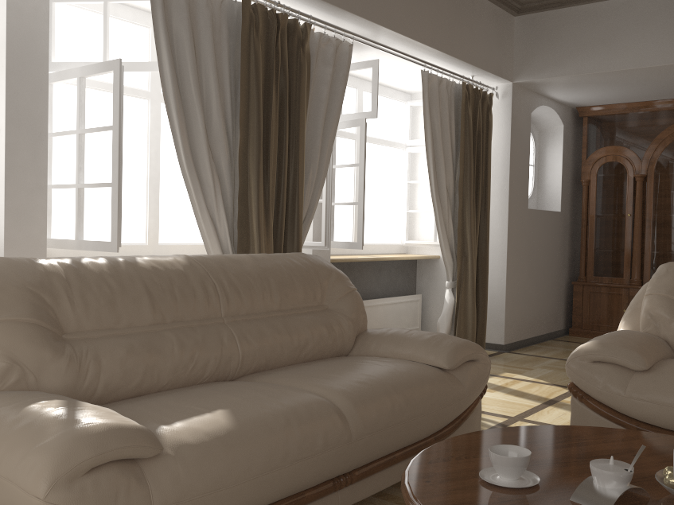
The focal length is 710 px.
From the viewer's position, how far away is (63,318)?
2181mm

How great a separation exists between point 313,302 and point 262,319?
1.15 ft

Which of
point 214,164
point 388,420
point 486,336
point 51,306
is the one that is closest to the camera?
point 51,306

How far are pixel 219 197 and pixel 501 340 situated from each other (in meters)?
3.32

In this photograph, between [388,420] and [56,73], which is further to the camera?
[56,73]

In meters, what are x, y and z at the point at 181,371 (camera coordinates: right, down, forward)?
(-0.53, 0.40, 2.40)

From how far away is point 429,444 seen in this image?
2.73m

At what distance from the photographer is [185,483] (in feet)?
5.77

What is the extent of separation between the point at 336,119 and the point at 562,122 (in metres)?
3.40

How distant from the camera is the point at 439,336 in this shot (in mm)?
3069

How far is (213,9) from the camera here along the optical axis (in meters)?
3.59

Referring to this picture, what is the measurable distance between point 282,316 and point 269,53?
1.62 metres

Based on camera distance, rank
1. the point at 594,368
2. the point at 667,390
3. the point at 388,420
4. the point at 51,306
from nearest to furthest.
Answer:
1. the point at 51,306
2. the point at 388,420
3. the point at 667,390
4. the point at 594,368

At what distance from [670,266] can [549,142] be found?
3.66 m

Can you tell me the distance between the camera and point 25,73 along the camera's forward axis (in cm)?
320

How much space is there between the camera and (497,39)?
18.7 ft

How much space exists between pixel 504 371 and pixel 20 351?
12.7ft

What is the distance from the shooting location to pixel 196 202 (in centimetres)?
356

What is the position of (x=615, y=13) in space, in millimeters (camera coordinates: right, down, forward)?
(2159, -1857, 5436)

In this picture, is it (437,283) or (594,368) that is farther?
(437,283)

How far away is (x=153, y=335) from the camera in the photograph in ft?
7.81

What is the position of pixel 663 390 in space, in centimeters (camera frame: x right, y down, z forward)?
(134, 57, 288)

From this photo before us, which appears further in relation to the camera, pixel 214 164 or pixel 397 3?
pixel 397 3
